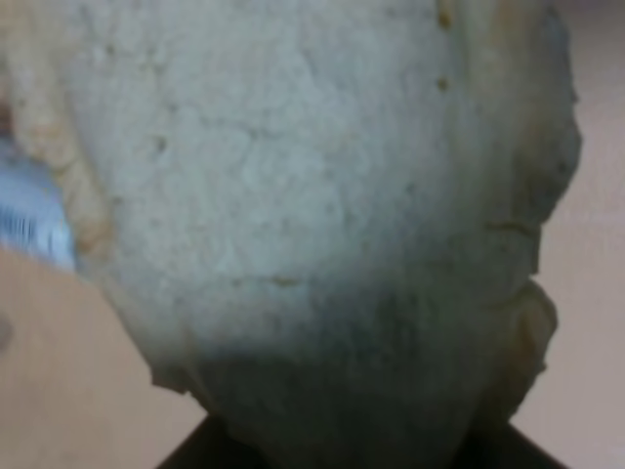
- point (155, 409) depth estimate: 32.5cm
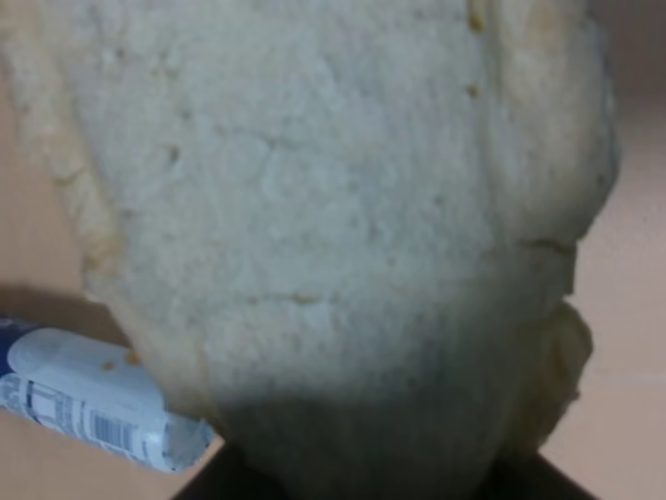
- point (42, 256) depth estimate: 40.1cm
